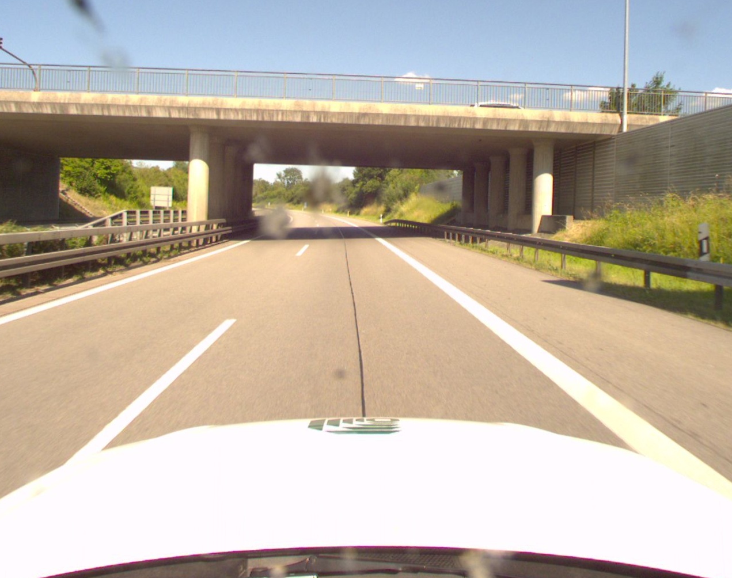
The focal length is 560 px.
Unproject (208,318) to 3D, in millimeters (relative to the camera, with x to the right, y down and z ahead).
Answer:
(-2350, 399, 8365)

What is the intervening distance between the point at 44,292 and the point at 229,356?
728 centimetres

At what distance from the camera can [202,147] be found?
25044 millimetres

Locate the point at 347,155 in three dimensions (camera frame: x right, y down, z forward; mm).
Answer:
(-1239, -8469, 34786)

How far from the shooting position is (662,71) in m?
48.0

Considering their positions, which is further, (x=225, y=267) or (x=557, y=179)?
(x=557, y=179)

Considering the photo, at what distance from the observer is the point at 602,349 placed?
20.6ft

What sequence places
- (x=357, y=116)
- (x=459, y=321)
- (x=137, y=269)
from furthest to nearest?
(x=357, y=116), (x=137, y=269), (x=459, y=321)

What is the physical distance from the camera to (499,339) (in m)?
6.79

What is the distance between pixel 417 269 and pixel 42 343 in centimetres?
931

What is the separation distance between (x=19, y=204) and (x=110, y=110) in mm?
19322

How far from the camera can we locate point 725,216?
1508 centimetres

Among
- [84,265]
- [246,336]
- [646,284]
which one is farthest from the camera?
[84,265]

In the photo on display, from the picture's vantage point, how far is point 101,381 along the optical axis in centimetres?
529

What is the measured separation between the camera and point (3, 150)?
34.3m

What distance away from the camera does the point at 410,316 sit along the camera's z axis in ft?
27.0

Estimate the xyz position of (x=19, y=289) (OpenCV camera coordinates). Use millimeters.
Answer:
(-6747, -10, 10745)

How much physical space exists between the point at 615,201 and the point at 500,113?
633 centimetres

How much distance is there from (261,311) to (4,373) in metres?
3.74

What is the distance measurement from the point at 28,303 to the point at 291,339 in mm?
5996

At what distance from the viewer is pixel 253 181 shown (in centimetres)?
4018

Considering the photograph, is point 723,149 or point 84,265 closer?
point 84,265

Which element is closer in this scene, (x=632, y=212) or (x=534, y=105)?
(x=632, y=212)
